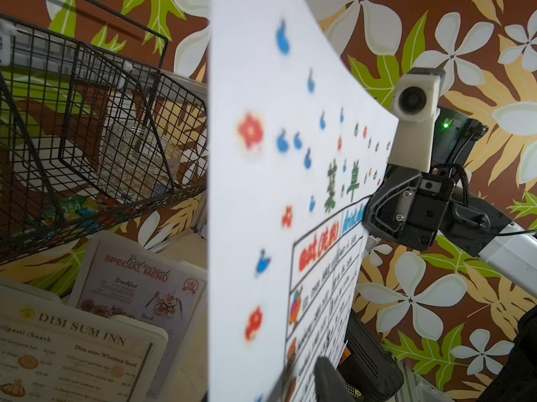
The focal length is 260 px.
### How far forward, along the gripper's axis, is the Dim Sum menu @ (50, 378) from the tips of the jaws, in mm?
100 millimetres

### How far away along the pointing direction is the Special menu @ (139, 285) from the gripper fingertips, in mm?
217 millimetres

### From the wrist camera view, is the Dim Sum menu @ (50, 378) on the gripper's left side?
yes

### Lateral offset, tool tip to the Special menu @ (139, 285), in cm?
left 19.1 centimetres

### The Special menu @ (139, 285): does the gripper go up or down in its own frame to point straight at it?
down

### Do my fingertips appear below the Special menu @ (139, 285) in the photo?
yes

